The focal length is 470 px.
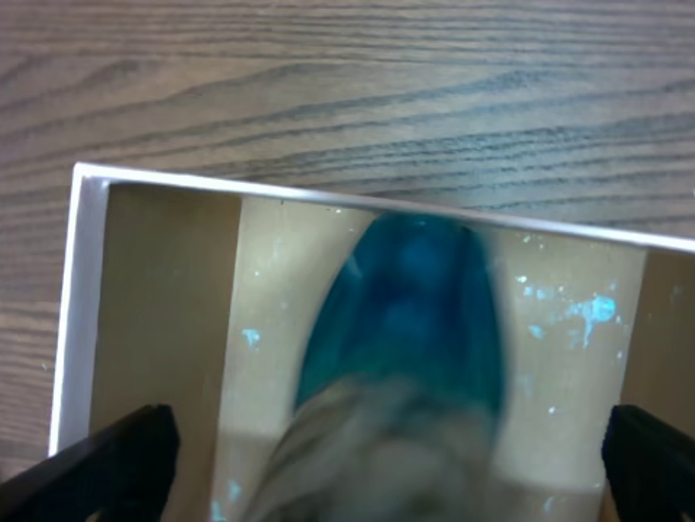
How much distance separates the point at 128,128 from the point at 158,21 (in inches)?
2.04

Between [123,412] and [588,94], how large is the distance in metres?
0.21

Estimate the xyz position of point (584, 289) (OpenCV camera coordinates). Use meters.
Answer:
(0.103, 0.012, 0.196)

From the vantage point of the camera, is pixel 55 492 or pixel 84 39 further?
pixel 84 39

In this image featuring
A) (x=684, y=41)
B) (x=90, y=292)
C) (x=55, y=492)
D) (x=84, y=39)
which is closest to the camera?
(x=55, y=492)

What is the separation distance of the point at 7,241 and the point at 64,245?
1.20 inches

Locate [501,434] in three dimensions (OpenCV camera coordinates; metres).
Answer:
(0.070, 0.078, 0.207)

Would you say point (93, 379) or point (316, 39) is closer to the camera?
point (93, 379)

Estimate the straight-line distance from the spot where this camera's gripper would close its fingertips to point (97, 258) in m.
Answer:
0.09

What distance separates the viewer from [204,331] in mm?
202

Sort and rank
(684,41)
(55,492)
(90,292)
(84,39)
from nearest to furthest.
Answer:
(55,492) → (90,292) → (684,41) → (84,39)

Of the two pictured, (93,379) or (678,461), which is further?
(93,379)

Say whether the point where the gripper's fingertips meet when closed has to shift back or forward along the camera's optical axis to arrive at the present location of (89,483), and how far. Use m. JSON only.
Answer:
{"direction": "back", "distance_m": 0.022}

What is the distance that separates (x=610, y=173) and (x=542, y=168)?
0.095 ft

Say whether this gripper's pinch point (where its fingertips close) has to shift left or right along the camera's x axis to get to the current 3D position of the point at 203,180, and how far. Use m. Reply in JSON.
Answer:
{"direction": "left", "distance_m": 0.041}

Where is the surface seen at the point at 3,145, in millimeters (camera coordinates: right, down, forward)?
(-168, -57, 242)

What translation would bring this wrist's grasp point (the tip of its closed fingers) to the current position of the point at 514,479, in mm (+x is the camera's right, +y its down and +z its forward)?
(69, 65, 113)

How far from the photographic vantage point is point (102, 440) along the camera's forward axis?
0.259 feet

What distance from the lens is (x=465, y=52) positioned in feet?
0.66

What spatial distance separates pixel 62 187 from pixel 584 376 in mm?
260

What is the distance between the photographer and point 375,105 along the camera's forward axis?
209 mm

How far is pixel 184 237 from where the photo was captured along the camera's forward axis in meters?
0.17

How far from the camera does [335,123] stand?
21.3 cm

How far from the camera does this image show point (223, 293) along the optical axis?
0.705 ft

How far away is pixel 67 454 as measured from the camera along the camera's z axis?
0.244ft

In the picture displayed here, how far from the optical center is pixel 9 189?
0.24m
